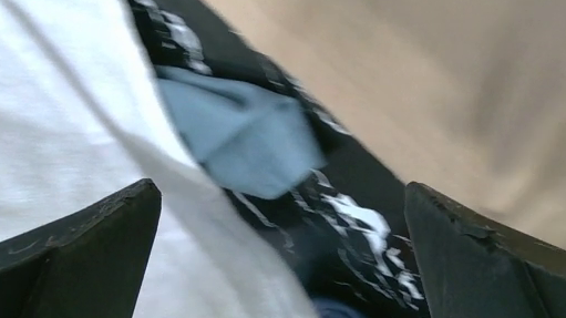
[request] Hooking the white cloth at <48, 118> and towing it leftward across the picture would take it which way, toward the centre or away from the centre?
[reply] away from the centre
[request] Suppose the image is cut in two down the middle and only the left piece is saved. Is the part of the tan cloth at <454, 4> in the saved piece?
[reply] no
